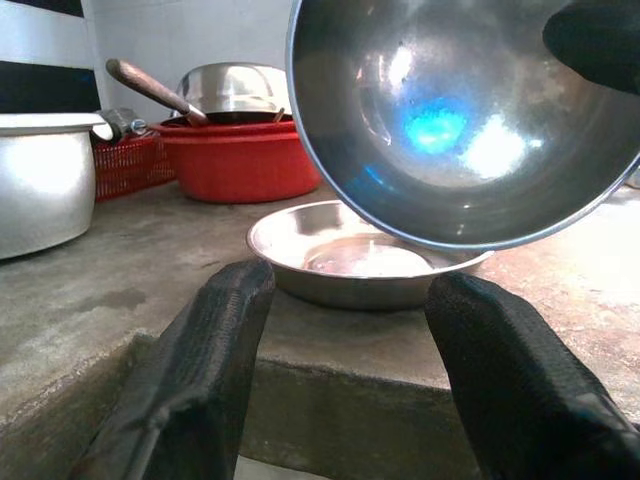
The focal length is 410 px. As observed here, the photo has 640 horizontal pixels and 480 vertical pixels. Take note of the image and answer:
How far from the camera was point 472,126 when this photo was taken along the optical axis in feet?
0.658

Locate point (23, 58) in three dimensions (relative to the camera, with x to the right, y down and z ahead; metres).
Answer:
(-0.517, -0.306, 0.694)

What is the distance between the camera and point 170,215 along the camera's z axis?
19.49 inches

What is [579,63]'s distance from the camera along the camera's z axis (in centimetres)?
16.8

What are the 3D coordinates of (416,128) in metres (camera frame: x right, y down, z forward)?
(0.047, -0.055, 0.206)

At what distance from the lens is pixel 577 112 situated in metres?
0.180

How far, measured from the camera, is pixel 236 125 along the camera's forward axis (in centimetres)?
48.4

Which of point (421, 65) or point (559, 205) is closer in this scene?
point (559, 205)

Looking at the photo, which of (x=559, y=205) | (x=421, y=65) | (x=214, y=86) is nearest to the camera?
(x=559, y=205)

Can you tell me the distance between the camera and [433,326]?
10.1 centimetres

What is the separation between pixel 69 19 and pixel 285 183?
599mm

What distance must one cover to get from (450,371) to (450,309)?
0.014 m

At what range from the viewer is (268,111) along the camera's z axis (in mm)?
496

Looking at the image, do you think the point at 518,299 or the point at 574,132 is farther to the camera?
the point at 574,132

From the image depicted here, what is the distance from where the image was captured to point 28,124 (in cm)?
32.0

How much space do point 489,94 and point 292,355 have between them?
0.164 metres

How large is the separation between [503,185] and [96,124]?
1.220 feet

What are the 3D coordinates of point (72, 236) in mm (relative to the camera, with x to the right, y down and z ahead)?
(-249, 0, 397)

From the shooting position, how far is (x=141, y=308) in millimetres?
267

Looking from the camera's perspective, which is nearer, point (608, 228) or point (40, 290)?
point (40, 290)

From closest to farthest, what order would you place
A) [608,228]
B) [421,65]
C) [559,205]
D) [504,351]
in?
[504,351] → [559,205] → [421,65] → [608,228]

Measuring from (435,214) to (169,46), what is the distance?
78.5cm

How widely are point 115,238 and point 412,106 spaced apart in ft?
1.117
